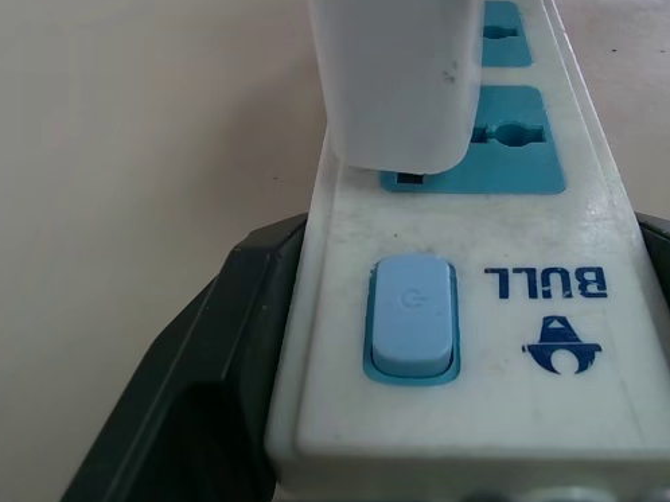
In the image, should the pale blue switch at (415, 307) move up or down to reach the power strip at (572, 395)?
Answer:
down
The pale blue switch at (415, 307) stays where it is. Does the power strip at (572, 395) need to be moved left or right to reach it?
Answer:
left
